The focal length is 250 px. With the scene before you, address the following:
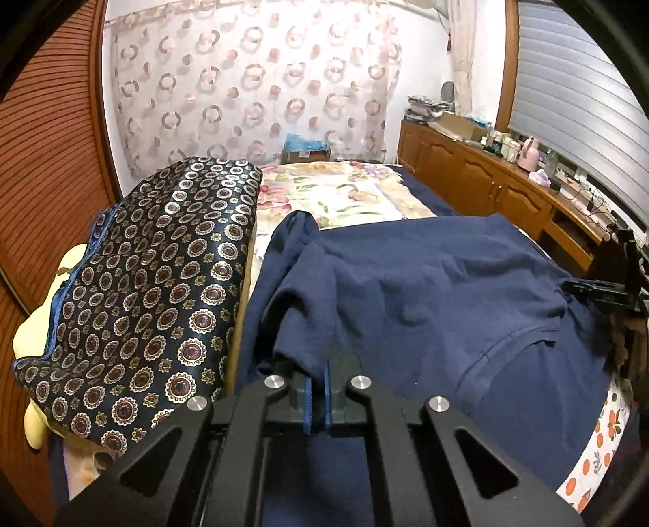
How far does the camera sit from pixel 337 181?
1153 millimetres

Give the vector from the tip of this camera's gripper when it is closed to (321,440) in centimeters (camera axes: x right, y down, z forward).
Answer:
(0.3, 7.4, 0.6)

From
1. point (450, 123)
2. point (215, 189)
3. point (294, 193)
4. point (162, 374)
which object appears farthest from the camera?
point (450, 123)

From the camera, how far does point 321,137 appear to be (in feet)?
6.034

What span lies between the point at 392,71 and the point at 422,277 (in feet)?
7.233

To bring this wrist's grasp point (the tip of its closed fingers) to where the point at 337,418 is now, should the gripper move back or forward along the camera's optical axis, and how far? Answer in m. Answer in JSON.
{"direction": "back", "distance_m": 0.065}

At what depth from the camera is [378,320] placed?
204 millimetres

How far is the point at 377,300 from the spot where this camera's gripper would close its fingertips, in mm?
96

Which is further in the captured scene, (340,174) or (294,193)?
(340,174)

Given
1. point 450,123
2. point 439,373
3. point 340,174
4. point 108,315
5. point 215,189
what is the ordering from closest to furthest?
1. point 108,315
2. point 439,373
3. point 215,189
4. point 340,174
5. point 450,123

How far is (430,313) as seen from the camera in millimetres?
214

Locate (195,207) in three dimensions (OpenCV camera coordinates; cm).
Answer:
(-11.1, -5.9, 20.1)

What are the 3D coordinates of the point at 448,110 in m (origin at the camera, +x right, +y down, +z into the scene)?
(1.090, -1.360, 1.557)

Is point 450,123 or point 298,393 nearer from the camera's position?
point 298,393

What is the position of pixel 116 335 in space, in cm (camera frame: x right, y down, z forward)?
(-13.5, 4.2, 12.3)

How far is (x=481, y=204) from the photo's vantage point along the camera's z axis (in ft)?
4.430

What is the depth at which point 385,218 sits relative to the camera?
36.27 inches

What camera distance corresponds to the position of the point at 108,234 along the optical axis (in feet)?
0.619

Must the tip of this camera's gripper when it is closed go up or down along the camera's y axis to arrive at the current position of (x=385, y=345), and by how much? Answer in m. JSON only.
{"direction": "down", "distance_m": 0.024}

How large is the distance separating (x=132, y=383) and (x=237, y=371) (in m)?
0.064

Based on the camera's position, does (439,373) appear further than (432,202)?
No

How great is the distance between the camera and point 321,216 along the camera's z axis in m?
0.889

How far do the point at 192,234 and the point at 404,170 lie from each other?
59.17 inches

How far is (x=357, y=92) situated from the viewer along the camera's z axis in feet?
5.326

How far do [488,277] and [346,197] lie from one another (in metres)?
0.841

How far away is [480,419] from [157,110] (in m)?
2.194

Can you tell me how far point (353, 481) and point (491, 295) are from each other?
0.817ft
